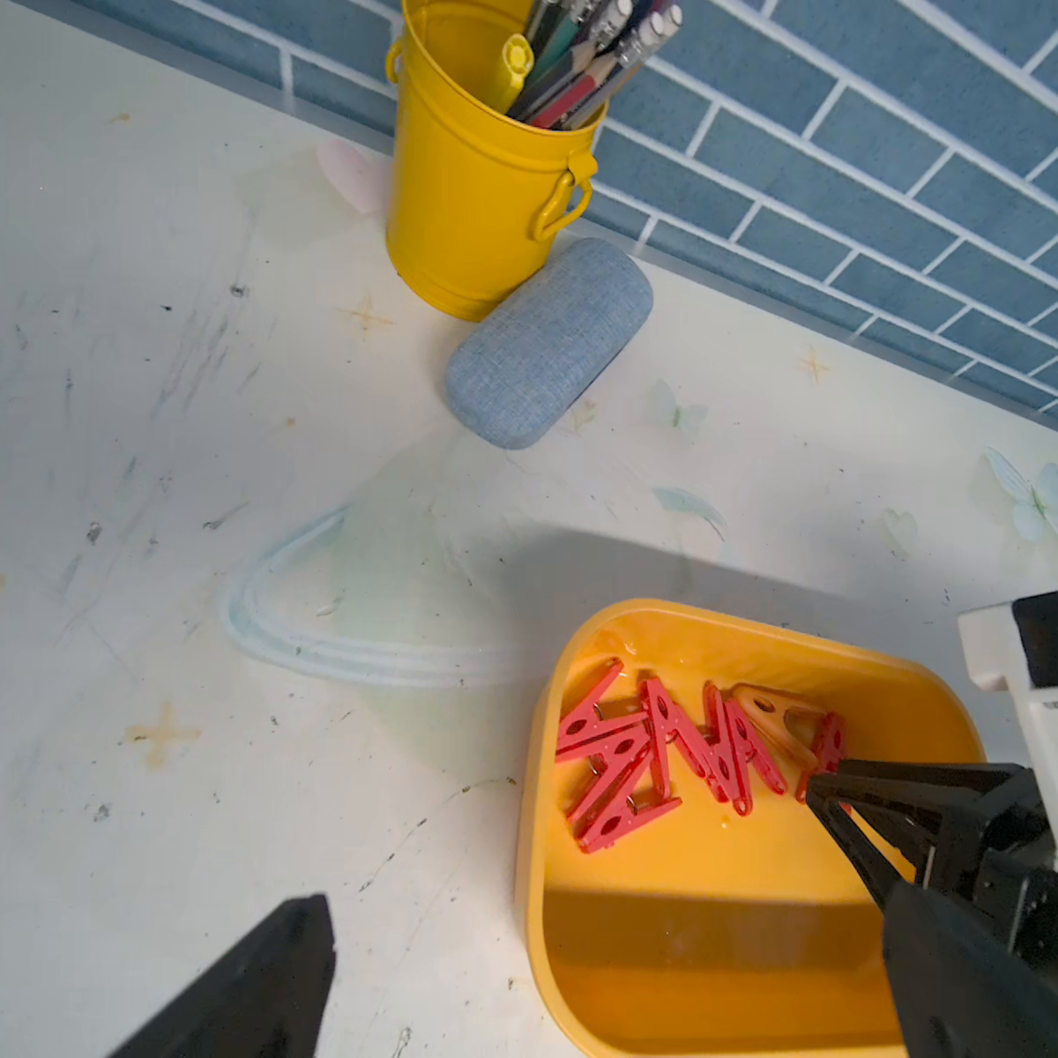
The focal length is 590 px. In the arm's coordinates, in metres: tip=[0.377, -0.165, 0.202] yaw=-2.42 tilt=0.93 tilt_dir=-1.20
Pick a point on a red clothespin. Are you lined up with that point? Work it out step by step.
Red clothespin: at (617, 817)
Spot straight below the gripper: (422, 849)
Offset right in the image ≈ 0.088 m
Offset up in the image ≈ 0.011 m
Image right, in the arm's axes = (cos(yaw), sin(yaw)) = (cos(-2.42), sin(-2.42)) = (-0.751, -0.661)
Image up, in the arm's axes = (-sin(yaw), cos(yaw)) = (0.661, -0.751)
Move = offset right × image right + offset up × image up = 0.088 × (-0.751, -0.661) + 0.011 × (0.661, -0.751) = (-0.059, -0.066) m
New position = tip + move = (0.377, -0.165) + (-0.059, -0.066) = (0.318, -0.231) m
Length of the move = √((-0.059)² + (-0.066)²) = 0.089 m
Lined up (within 0.02 m)? 0.089 ≥ 0.02, so no
